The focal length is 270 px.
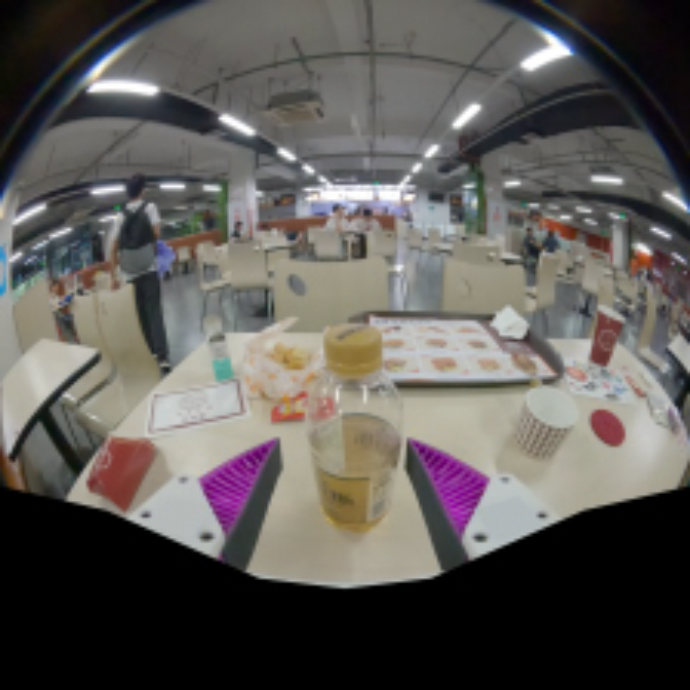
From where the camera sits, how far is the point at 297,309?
78.6 cm

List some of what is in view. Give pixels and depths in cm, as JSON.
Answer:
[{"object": "table", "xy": [432, 423], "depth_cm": 31.9}, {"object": "bottle", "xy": [358, 442], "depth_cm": 13.8}, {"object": "white cup", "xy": [543, 429], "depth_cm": 22.3}]

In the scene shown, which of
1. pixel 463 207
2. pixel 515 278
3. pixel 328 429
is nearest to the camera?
pixel 328 429

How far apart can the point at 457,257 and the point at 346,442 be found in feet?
5.559

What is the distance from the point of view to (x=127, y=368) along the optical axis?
786 millimetres

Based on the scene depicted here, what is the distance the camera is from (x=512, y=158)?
13.752 ft

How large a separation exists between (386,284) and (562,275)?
4435 mm

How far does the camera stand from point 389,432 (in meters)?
0.142

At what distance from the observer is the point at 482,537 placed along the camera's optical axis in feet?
0.188

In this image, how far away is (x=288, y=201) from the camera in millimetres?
6355

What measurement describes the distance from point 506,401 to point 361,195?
7.244m

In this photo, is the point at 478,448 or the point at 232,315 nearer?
the point at 478,448

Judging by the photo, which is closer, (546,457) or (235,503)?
(235,503)

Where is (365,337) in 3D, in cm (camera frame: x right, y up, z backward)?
(0.9, 0.3, -13.6)

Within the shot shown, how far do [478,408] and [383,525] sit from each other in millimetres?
217

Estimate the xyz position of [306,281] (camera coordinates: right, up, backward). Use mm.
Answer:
(-118, 181, -769)

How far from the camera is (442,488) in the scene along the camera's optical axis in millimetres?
94

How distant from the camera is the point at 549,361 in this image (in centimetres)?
40.8
